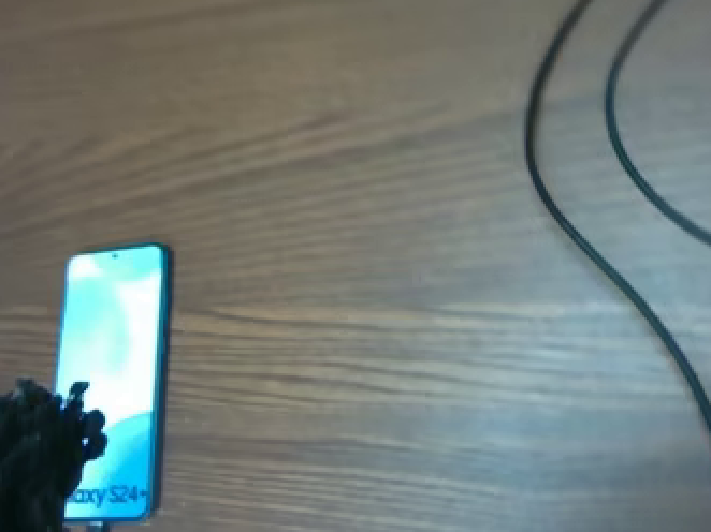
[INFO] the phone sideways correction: left by 0.189m
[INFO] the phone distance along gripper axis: 0.270m
